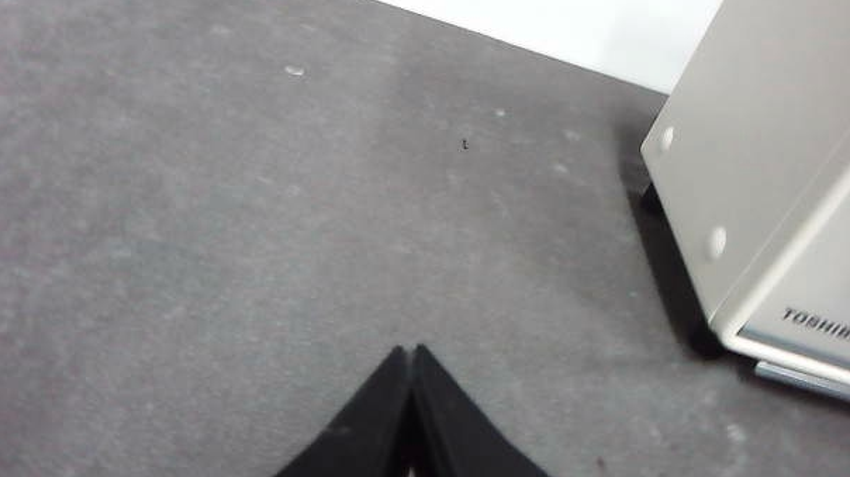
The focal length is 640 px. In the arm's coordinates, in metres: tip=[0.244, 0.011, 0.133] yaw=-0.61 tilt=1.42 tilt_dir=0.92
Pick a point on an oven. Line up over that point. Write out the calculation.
Oven: pixel (774, 140)
Spot straight below the gripper: below the picture
Error right in the picture ≈ 0.179 m
Error up in the picture ≈ 0.197 m
Picture right, in the arm's axes = (cos(yaw), sin(yaw)) = (cos(-0.61), sin(-0.61)) = (0.820, -0.573)
Picture up, in the arm's axes = (-sin(yaw), cos(yaw)) = (0.573, 0.820)
Move = error right · picture right + error up · picture up = 0.179 · (0.820, -0.573) + 0.197 · (0.573, 0.820) = (0.260, 0.059) m
New position = tip + move = (0.244, 0.011) + (0.260, 0.059) = (0.504, 0.070) m
Distance to move = √(0.260² + 0.059²) = 0.267 m
Lined up already (within 0.02 m)? 0.267 ≥ 0.02, so no
